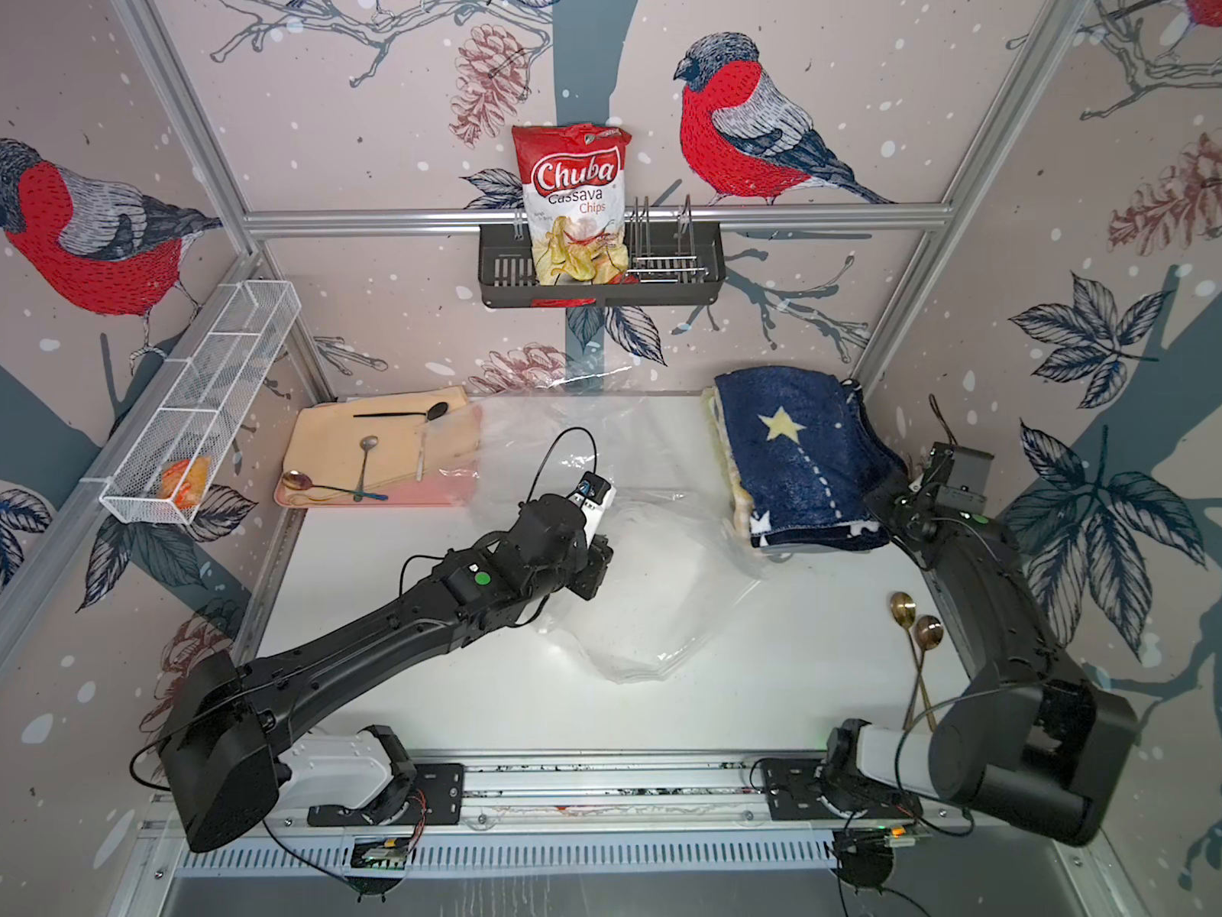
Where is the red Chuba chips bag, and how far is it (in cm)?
(573, 192), 83.2 cm
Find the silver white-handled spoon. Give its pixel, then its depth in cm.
(425, 423), 117.0 cm
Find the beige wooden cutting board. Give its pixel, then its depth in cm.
(418, 432), 116.7 cm
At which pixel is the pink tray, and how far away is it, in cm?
(415, 446), 114.6 cm
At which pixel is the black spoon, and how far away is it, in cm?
(436, 410), 120.6 cm
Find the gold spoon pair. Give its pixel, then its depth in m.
(902, 607), 0.899 m
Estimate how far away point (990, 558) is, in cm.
54.8
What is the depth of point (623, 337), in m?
1.19
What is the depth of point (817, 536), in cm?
86.6
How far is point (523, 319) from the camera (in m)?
1.16
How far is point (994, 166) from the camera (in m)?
0.87
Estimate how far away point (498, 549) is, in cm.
59.4
